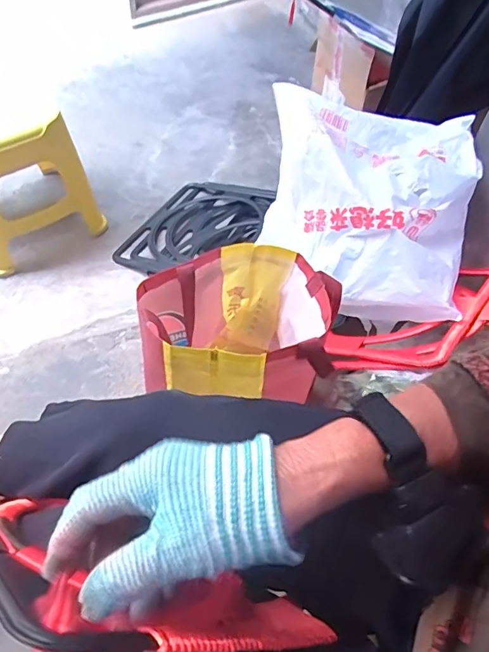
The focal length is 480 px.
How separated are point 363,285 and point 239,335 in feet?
0.75

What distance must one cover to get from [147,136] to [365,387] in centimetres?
98.5

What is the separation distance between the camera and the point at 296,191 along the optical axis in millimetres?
804

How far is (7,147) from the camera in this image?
2.821 feet

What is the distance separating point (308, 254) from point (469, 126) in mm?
332

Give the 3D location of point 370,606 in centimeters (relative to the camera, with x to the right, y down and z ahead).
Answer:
(9.0, 20.0, 34.0)

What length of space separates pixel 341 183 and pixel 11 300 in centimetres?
70.3

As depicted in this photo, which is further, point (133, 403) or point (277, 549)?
point (133, 403)

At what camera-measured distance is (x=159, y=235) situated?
1.09 metres

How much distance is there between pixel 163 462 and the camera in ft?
0.84

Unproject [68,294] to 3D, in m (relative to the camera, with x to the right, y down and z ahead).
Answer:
(-0.367, -0.065, 0.992)

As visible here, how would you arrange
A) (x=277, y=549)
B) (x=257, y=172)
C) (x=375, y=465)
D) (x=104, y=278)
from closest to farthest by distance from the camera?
(x=277, y=549), (x=375, y=465), (x=104, y=278), (x=257, y=172)

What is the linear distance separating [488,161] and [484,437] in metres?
0.62

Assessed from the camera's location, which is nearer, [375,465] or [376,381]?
[375,465]

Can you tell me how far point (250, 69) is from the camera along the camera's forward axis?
4.968 feet

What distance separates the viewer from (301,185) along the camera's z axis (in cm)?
79.5

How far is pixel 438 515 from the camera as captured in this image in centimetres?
26.4

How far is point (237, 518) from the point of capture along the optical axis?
238mm

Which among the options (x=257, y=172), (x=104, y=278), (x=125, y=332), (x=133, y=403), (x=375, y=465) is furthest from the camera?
(x=257, y=172)

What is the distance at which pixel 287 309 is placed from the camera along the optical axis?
709mm

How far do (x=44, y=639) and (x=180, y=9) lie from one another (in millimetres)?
1925

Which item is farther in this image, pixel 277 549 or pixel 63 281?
pixel 63 281

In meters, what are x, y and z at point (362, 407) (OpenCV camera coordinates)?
(0.071, 0.049, 0.285)
